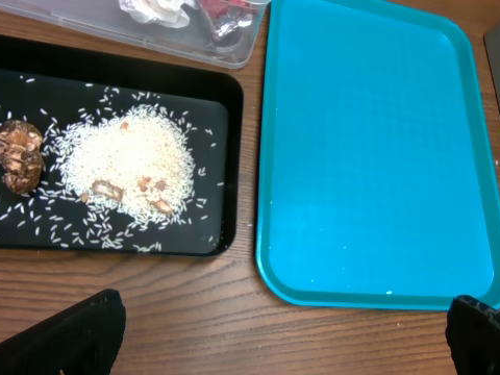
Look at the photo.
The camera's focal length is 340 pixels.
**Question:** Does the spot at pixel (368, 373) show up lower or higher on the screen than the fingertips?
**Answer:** lower

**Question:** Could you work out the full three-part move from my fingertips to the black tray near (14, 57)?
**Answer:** left: 254 mm, up: 44 mm and forward: 261 mm

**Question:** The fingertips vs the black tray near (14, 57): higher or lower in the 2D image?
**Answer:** lower

